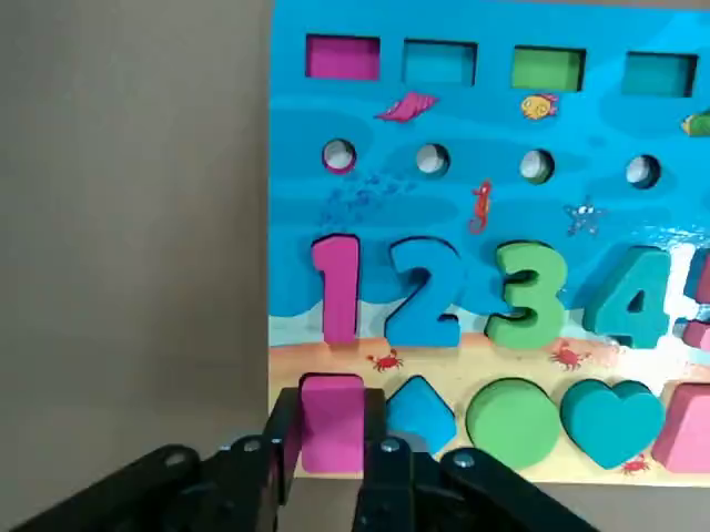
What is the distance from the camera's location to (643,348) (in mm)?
155

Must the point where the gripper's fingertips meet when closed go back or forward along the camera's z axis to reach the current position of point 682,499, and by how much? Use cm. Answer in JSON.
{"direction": "forward", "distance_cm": 2.2}

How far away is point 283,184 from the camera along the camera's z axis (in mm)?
147

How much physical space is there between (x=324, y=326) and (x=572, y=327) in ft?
0.302

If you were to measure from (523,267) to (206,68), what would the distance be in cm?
12.8

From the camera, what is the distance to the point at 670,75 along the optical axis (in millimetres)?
148

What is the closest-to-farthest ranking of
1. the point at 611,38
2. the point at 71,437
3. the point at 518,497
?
the point at 518,497 < the point at 611,38 < the point at 71,437

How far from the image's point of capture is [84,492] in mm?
92

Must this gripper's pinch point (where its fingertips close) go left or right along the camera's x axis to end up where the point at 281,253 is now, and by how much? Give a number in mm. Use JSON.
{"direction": "left", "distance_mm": 18}

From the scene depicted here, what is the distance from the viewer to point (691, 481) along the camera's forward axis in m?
0.170

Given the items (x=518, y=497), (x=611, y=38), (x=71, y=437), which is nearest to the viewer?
(x=518, y=497)

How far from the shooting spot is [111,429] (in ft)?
0.547

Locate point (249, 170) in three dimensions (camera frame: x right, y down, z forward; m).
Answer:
(-0.038, -0.036, 0.151)

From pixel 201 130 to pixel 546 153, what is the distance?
0.394 feet

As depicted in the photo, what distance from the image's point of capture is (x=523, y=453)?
162 millimetres

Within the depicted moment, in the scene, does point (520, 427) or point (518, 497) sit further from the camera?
point (520, 427)

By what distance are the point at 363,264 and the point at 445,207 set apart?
35mm

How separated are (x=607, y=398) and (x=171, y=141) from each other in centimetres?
18.3

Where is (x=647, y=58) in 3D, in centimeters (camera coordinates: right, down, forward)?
(10.0, -7.4, 14.7)

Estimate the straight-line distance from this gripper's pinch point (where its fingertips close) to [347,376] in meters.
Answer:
0.015

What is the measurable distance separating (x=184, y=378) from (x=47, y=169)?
8.9 cm

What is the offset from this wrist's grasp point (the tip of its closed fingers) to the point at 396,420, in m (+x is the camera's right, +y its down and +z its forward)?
(0.023, 0.005, 0.004)

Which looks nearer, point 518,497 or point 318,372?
point 518,497

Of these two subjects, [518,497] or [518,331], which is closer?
[518,497]

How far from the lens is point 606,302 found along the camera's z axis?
151 mm

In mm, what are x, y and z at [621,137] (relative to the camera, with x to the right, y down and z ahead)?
(92, -46, 148)

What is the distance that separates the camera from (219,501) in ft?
0.264
